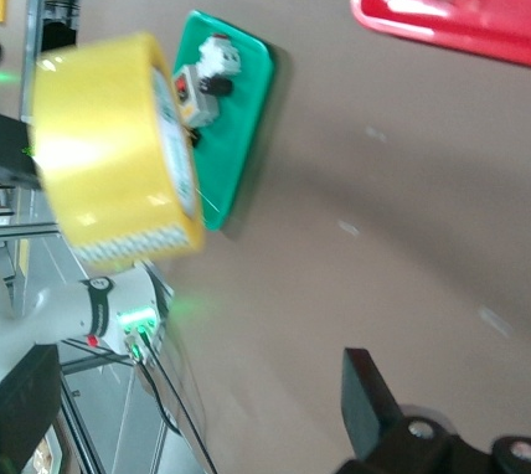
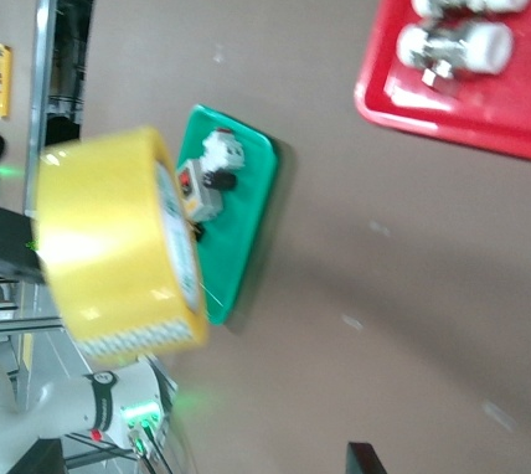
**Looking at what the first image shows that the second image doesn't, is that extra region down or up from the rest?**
down

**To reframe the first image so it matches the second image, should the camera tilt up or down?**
up

